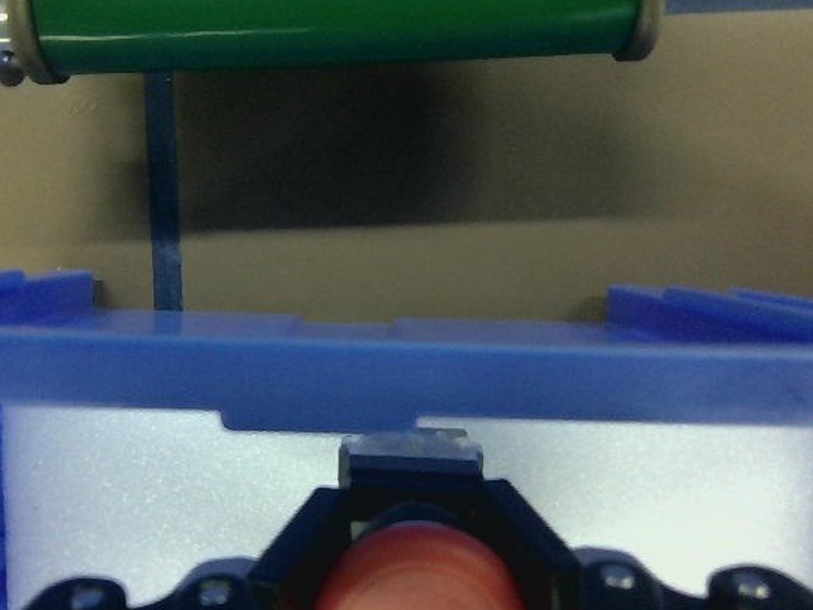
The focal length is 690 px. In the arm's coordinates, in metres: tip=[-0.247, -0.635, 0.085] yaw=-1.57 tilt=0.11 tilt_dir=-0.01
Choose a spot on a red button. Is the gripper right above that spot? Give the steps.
Red button: pixel (412, 573)
Going straight down, the gripper lands at: (409, 516)
Offset right in the picture ≈ -0.002 m
Offset up in the picture ≈ 0.005 m (measured parallel to the ground, though from here the point appears below the landing spot)
Picture right, in the arm's axes = (cos(yaw), sin(yaw)) = (cos(-1.57), sin(-1.57)) = (0.001, -1.000)
Picture up, in the arm's axes = (-sin(yaw), cos(yaw)) = (1.000, 0.001)
Move = offset right · picture right + offset up · picture up = -0.002 · (0.001, -1.000) + 0.005 · (1.000, 0.001) = (0.005, 0.002) m
New position = tip + move = (-0.247, -0.635) + (0.005, 0.002) = (-0.242, -0.633) m
Distance to move = √(0.005² + 0.002²) = 0.005 m
Lined up (within 0.02 m)? 0.005 < 0.02, so yes
